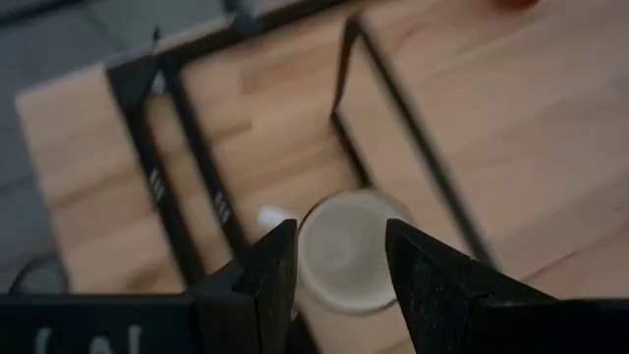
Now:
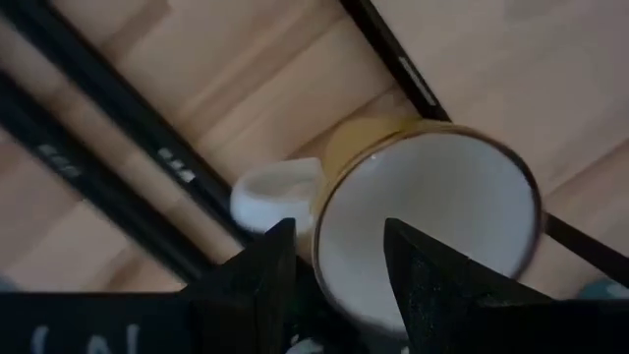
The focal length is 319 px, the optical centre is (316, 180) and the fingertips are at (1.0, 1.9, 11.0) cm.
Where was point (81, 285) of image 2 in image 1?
[111, 280]
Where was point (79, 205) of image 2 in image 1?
[150, 216]
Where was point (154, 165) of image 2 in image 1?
[208, 205]
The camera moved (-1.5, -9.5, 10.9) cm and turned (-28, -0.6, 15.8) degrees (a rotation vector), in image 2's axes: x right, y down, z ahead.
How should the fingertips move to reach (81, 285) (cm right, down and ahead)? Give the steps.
Same point in image 1: (111, 280)
Lens distortion: small
With the camera's turn undone = (111, 280) rotated by (28, 0.6, -15.8) degrees = (141, 170)
Shift in y = 170 - 285 = -115 px
Pixels from centre = 170 - 180 = -10 px
Depth = (focal length × move down - pixels from centre × move ahead) / shift = (319 × (-9.5) - (-10) × 10.9) / (-115) = (-3030.5 - (-109)) / (-115) = -2921.5 / (-115) = 25.4 cm
Right of the camera ≈ -19.0 cm
Down from the camera ≈ 8.5 cm
From the fingertips = (right, down, depth) - fingertips = (-19.0, 8.5, 25.4) - (1.0, 1.9, 11.0) = (-20.0, 6.6, 14.4) cm
If I closed now, would that point be between the fingertips? no
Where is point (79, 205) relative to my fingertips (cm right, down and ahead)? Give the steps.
Same point in image 1: (150, 216)
Lens distortion: small
With the camera's turn undone = (150, 216) rotated by (28, 0.6, -15.8) degrees = (144, 103)
Shift in y = 103 - 205 = -102 px
Pixels from centre = 103 - 180 = -77 px
Depth = (focal length × move down - pixels from centre × move ahead) / shift = (319 × (-9.5) - (-77) × 10.9) / (-102) = (-3030.5 - (-839.3)) / (-102) = -2191.2 / (-102) = 21.5 cm
Right of the camera ≈ -16.2 cm
Down from the camera ≈ 1.7 cm
From the fingertips = (right, down, depth) - fingertips = (-16.2, 1.7, 21.5) - (1.0, 1.9, 11.0) = (-17.2, -0.2, 10.5) cm
If I closed now, would that point be between the fingertips? no
